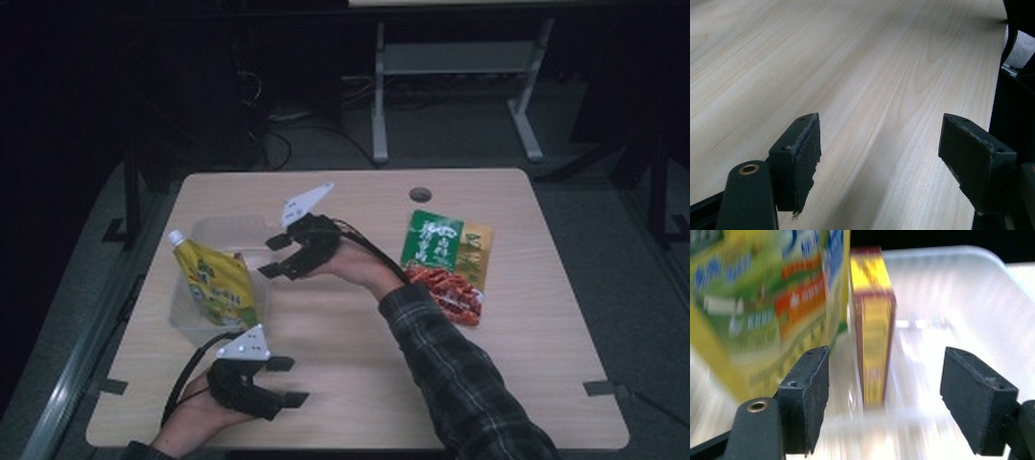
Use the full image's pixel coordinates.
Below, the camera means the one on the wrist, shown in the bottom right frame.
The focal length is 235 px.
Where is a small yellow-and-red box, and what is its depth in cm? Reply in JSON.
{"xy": [875, 319], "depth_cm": 13.9}
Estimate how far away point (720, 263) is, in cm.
9.1
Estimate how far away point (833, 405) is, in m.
0.23
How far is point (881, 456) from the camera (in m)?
0.20
